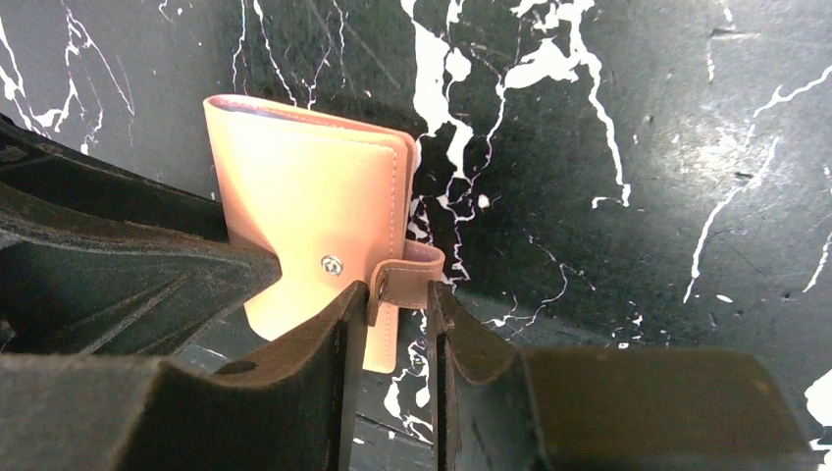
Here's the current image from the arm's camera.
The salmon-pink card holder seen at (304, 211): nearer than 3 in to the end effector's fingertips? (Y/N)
Y.
